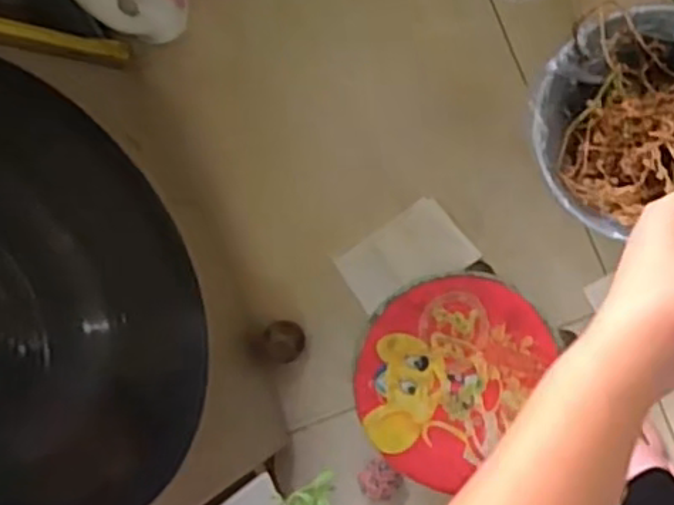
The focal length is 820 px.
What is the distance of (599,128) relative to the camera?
0.901 meters

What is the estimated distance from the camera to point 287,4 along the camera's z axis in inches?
50.24

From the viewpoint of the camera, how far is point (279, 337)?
1.217 m

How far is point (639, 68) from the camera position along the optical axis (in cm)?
89.9

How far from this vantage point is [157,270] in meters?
1.081

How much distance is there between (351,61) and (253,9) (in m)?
0.164

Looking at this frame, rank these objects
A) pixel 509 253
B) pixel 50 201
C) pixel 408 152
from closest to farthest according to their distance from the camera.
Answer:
1. pixel 50 201
2. pixel 509 253
3. pixel 408 152

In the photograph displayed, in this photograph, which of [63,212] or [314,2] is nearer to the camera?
[63,212]

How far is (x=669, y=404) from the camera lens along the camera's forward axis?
1.087 metres

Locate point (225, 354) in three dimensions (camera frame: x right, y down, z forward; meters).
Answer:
(-0.147, 0.143, 1.231)

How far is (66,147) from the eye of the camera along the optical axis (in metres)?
1.040

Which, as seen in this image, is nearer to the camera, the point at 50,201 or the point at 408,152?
the point at 50,201

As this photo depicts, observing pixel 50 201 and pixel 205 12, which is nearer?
pixel 50 201

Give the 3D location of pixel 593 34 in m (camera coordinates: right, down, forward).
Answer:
(0.280, -0.239, 0.849)

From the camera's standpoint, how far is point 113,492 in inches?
41.46

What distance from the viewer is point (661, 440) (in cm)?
108.6

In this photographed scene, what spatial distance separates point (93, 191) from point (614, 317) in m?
0.817

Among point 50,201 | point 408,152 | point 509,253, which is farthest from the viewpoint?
point 408,152

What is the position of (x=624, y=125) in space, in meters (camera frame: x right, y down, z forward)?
(0.316, -0.140, 0.851)

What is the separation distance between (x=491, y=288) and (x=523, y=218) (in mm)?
216

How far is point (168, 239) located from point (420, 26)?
1.590 feet

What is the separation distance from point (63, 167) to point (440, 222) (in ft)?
1.564

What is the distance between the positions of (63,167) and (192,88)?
35.1 cm
